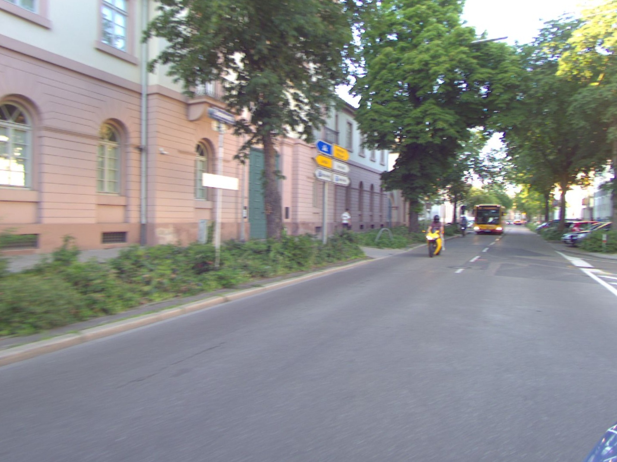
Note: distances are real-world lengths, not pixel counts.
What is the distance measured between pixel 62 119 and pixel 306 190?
15.3 m

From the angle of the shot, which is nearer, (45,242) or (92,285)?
(92,285)

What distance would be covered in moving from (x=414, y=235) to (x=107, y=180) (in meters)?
18.7

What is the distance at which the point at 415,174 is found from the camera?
26.8 metres

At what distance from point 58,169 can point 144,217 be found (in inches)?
135

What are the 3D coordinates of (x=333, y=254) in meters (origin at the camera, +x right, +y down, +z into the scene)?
(0.84, 0.79, 14.98)

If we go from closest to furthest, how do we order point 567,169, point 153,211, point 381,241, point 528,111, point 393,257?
point 153,211
point 393,257
point 381,241
point 528,111
point 567,169

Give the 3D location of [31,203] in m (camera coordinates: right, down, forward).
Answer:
(-7.73, -0.73, 11.42)

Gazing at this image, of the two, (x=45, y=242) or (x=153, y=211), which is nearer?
(x=45, y=242)

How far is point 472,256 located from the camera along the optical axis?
17.1 m

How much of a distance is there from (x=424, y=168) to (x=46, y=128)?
2093cm

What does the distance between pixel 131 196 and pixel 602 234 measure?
71.3ft

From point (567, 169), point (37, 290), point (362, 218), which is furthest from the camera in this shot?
point (362, 218)

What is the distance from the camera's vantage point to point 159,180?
1464 centimetres

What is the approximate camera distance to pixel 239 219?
62.7 ft

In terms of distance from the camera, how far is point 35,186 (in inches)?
451

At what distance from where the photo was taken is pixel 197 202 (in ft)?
55.0

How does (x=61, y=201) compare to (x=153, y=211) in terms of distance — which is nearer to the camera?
(x=61, y=201)

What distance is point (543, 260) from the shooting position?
16.3 m

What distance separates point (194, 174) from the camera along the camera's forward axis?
16.9 meters

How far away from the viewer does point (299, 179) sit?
24472 millimetres

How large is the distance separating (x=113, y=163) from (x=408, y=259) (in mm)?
10743

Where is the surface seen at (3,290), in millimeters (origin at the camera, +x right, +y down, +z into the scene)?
(-3942, 738, 5293)
